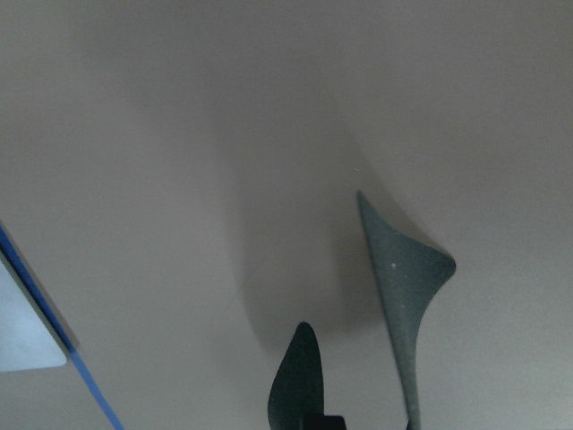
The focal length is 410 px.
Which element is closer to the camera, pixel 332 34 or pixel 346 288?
pixel 332 34

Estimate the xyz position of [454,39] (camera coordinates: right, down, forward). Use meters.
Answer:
(0.082, -0.085, 0.202)

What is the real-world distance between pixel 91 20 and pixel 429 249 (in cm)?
23.2

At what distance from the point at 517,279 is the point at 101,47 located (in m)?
0.284

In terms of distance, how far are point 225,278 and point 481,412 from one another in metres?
0.229

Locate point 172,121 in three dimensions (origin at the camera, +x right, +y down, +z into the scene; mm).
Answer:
(-66, -53, 239)

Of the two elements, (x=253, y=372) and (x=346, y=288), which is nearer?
(x=346, y=288)

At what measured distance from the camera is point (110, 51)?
0.737 feet

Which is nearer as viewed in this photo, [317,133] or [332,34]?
[332,34]

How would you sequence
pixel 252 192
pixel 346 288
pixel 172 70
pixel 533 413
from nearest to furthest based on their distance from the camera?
pixel 172 70 < pixel 252 192 < pixel 346 288 < pixel 533 413

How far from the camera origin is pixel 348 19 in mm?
203

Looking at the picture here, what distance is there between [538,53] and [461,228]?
0.336 feet

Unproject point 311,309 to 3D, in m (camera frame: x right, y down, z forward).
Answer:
(0.017, 0.068, 0.295)

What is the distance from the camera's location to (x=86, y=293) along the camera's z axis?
0.312m

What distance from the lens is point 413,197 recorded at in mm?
245

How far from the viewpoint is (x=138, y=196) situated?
266mm

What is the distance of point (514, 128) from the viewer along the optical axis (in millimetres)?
219

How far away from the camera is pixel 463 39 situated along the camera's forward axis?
0.202 metres

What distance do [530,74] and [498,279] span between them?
128 millimetres

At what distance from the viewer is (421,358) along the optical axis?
12.02 inches

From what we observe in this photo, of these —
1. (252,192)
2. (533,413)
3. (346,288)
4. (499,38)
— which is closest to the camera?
(499,38)

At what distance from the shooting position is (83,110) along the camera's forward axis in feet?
0.797
